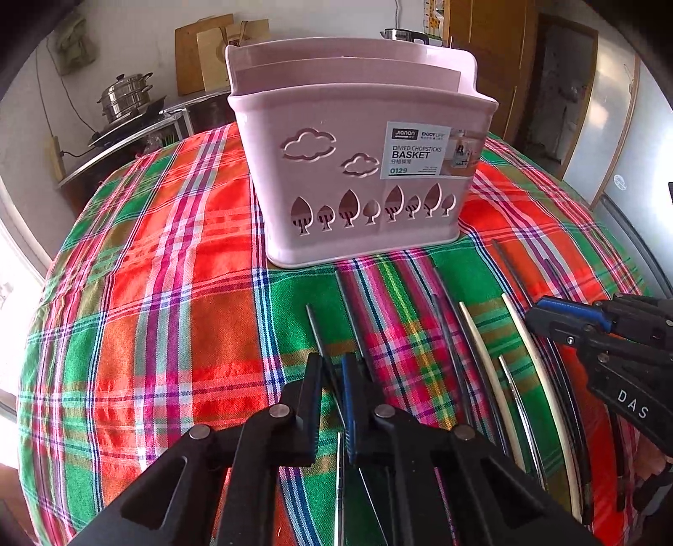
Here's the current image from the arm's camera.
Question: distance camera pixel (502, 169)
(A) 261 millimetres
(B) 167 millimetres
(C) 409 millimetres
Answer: (A)

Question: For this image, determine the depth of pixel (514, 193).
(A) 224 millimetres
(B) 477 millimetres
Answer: (A)

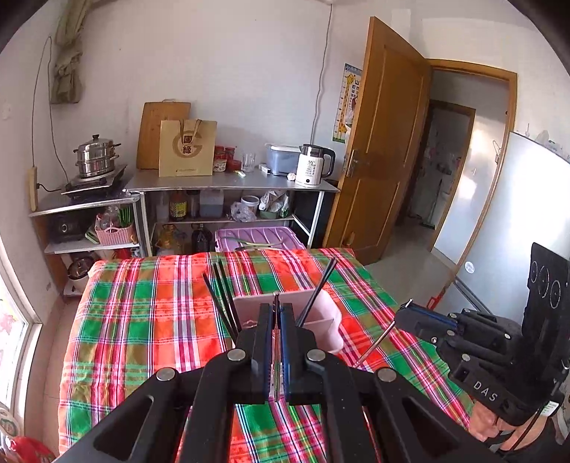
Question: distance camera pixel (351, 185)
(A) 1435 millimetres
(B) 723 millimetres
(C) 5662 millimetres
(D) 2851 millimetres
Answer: (A)

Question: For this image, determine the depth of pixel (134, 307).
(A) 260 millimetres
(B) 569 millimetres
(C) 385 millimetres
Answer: (C)

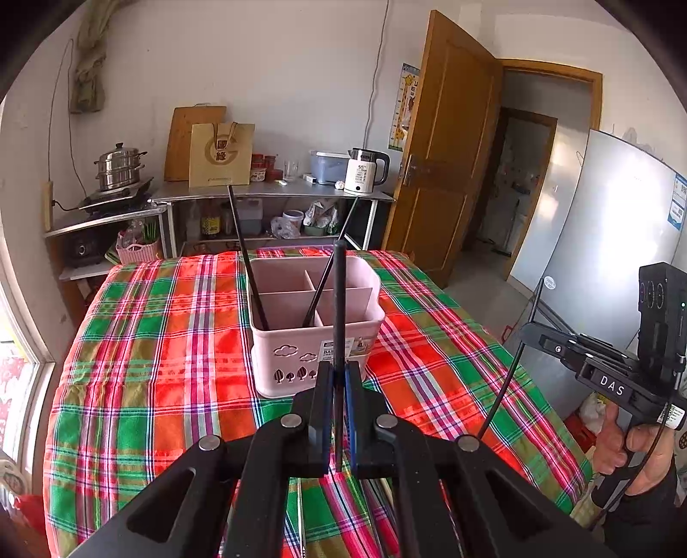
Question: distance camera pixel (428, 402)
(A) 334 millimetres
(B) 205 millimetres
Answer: (A)

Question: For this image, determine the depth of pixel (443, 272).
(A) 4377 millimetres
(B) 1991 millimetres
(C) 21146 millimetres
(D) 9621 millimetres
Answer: (B)

